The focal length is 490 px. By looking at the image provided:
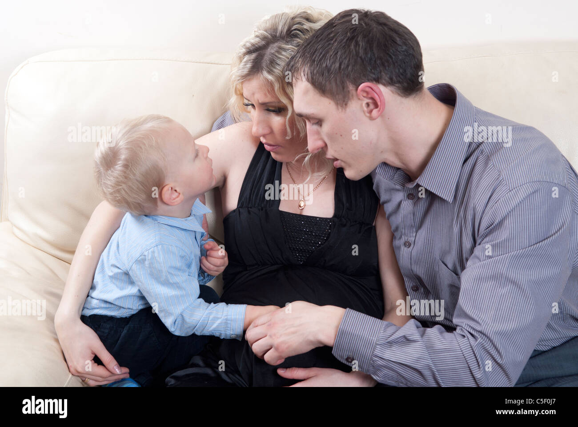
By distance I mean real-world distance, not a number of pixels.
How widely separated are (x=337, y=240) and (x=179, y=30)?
0.99 meters

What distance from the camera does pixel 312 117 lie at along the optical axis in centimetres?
119

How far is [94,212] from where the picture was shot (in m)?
1.44

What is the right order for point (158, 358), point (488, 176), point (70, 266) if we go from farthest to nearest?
1. point (70, 266)
2. point (158, 358)
3. point (488, 176)

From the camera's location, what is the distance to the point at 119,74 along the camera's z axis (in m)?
1.57

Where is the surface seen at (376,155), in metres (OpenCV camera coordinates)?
(0.22, -0.14, 1.23)

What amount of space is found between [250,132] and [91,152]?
49 cm

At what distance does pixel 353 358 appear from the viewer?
110cm

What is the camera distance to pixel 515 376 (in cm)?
102

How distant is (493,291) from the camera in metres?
1.01

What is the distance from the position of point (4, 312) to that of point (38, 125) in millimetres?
591

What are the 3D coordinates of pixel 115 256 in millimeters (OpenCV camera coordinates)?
(-445, 111, 1263)

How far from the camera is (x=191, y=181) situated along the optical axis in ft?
4.03

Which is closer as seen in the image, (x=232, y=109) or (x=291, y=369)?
(x=291, y=369)

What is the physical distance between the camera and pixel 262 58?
1343 millimetres

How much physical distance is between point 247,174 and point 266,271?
0.30 metres

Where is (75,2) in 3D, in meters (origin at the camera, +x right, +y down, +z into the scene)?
(-0.77, -0.76, 1.79)

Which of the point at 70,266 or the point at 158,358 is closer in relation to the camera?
the point at 158,358

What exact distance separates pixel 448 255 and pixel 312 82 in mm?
529

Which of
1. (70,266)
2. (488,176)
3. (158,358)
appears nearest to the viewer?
(488,176)

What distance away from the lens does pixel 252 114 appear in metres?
1.39

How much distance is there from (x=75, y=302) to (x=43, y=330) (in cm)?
11
